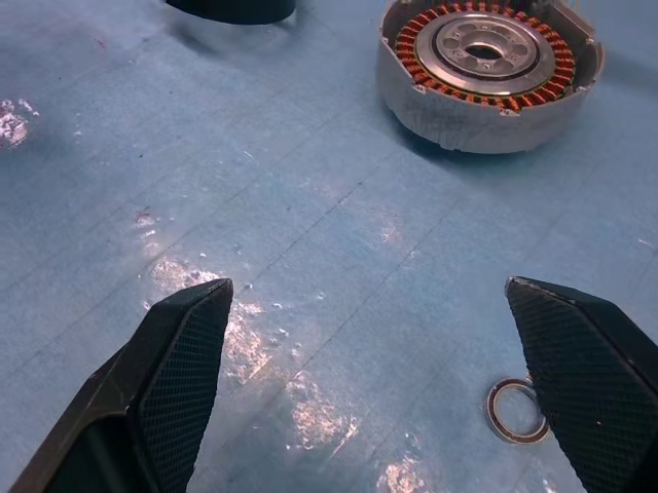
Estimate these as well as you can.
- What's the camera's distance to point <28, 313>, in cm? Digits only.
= 16.5
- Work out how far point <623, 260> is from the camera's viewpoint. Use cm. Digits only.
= 18.0
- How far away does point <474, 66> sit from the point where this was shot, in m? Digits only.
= 0.196
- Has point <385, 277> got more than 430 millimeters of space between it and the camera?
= no
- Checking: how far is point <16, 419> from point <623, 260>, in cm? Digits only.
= 25.3
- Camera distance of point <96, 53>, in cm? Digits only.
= 24.9
